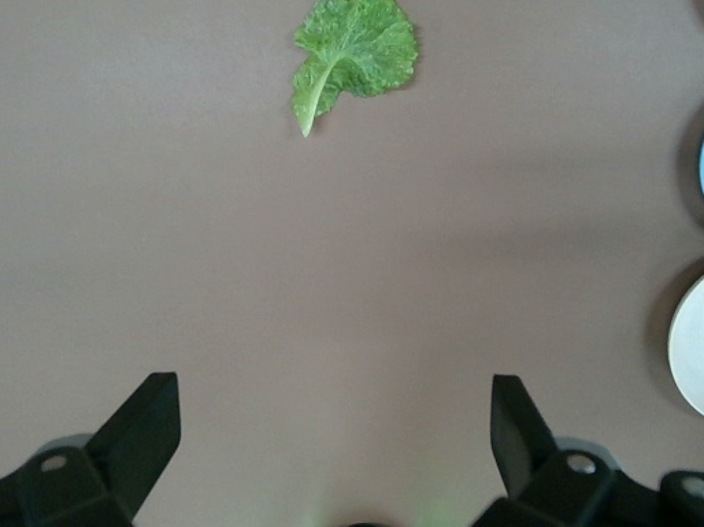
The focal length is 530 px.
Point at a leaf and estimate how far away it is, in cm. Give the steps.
Location: (356, 37)
Opposite edges: (293, 78), (406, 18)
Span in pixels = √((406 − 293)² + (78 − 18)²) = 128 px
Actual span ≈ 13.9 cm
Distance from the camera = focal length × actual span / span in pixels = 530 × 13.9 / 128 = 57.6 cm
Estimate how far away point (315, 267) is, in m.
0.630
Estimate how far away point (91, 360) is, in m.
0.659
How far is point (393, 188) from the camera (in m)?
0.610
